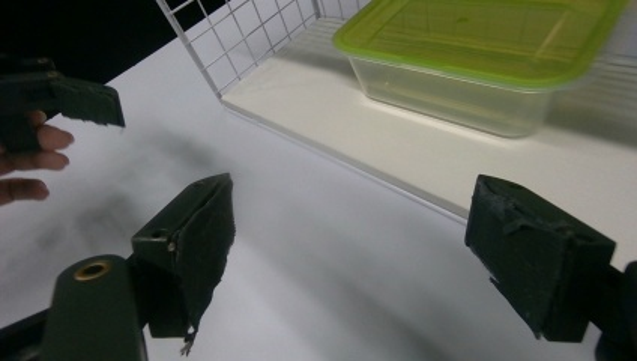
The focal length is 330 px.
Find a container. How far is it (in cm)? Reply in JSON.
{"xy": [525, 41], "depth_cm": 24.0}
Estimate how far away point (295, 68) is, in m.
0.314
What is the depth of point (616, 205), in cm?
15.7
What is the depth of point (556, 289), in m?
0.066
